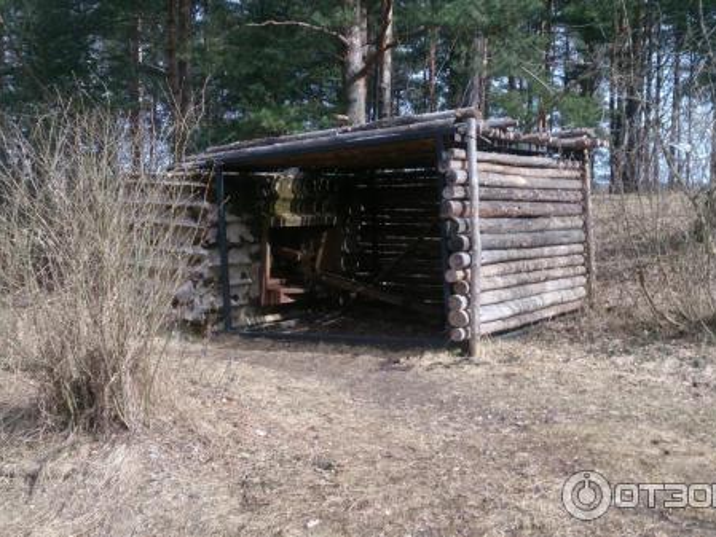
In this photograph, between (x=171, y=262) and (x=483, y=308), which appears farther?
(x=483, y=308)

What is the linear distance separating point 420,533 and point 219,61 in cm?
1141

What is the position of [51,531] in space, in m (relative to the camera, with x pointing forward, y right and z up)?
(4.26, -1.69, -1.45)

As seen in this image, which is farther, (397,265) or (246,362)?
(397,265)

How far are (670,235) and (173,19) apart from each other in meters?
10.1

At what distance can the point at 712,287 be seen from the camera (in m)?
8.17

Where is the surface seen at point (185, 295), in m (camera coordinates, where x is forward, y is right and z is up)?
(9.57, -2.12, -0.33)

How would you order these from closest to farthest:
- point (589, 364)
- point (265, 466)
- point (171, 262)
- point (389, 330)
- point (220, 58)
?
point (265, 466) < point (171, 262) < point (589, 364) < point (389, 330) < point (220, 58)

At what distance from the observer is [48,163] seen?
16.3 ft

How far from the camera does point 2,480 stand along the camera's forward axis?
187 inches

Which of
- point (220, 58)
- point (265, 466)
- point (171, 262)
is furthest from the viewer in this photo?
point (220, 58)

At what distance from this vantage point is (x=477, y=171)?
8.22 metres

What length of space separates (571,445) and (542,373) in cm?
215

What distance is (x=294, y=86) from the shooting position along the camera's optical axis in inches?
622

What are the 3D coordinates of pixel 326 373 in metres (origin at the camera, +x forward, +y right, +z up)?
(7.59, -0.31, -1.02)

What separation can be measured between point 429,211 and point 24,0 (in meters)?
9.49

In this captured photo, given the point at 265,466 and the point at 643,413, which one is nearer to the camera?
the point at 265,466

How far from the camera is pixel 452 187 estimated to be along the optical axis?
7.85 metres

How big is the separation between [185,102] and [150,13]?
1958mm

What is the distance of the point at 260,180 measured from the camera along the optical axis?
411 inches

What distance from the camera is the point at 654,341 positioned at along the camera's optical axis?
321 inches

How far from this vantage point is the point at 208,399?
594 cm

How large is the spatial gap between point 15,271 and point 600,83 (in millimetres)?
11299
